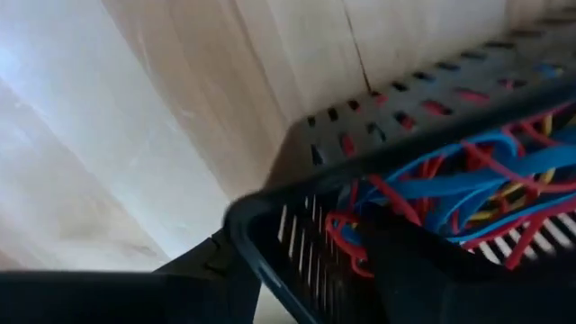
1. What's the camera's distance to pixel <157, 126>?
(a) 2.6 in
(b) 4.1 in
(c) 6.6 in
b
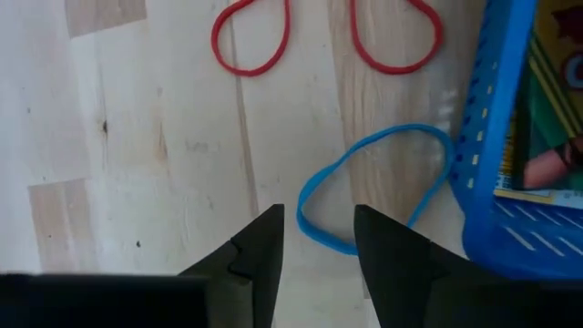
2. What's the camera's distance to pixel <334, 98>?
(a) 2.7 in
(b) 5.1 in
b
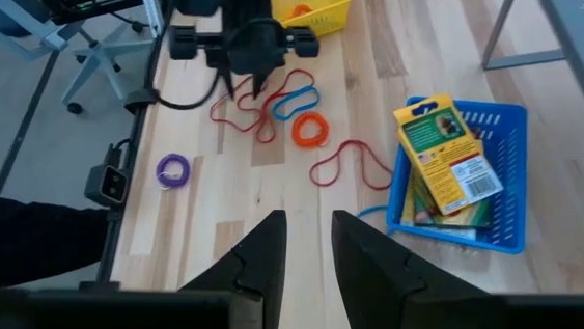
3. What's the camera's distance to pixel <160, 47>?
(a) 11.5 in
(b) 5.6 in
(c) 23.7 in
c
